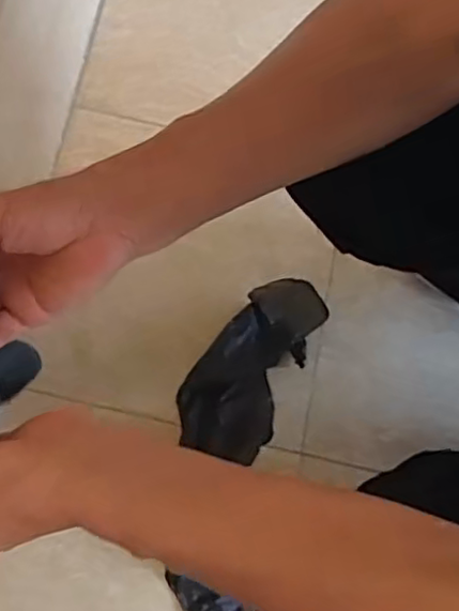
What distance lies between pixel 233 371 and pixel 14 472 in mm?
348

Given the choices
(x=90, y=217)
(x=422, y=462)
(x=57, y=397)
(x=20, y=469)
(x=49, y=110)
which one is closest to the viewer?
(x=20, y=469)

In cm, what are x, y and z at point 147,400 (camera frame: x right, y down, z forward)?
(-7.9, 9.0, 63.9)

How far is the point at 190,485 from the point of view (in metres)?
0.314

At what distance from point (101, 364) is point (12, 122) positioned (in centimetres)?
26.1

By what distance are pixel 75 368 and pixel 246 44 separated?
0.395 meters

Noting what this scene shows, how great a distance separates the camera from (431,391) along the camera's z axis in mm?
670

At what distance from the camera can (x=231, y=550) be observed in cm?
30.0

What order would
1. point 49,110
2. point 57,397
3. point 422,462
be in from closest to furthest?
point 422,462, point 57,397, point 49,110

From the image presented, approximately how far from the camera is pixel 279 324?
0.652 metres

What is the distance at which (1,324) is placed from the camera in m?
0.386

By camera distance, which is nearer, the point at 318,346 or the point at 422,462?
the point at 422,462

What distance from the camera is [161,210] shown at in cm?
36.9

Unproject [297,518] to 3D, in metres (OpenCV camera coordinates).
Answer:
(0.029, 0.093, 0.304)

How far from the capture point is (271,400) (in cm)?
64.3

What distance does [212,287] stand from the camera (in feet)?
2.164

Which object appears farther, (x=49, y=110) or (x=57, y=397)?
(x=49, y=110)

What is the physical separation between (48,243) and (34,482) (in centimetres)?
12.9

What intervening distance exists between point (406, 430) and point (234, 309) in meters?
0.193

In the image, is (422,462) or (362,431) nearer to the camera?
(422,462)

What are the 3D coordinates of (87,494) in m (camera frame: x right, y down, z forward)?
(-0.066, 0.087, 0.307)

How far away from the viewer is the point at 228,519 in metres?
0.304
